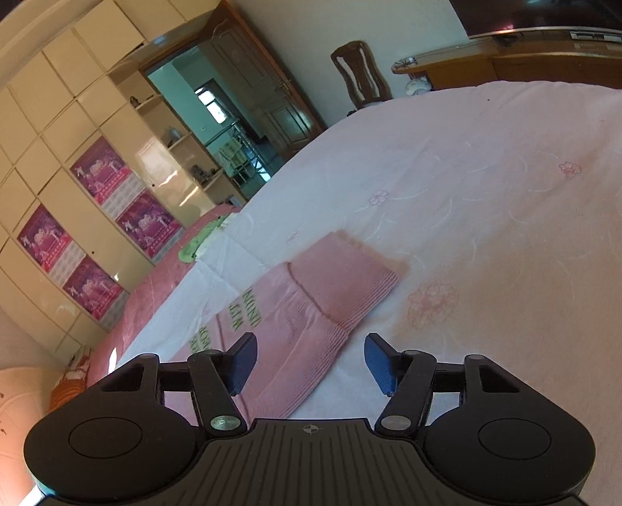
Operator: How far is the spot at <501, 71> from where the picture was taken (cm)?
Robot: About 76.9 centimeters.
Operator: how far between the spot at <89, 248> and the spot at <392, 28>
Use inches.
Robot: 105.2 inches or so.
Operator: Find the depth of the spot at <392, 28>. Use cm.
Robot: Roughly 126.3 centimeters.
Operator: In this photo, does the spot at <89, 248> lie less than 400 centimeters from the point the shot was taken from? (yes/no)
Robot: yes
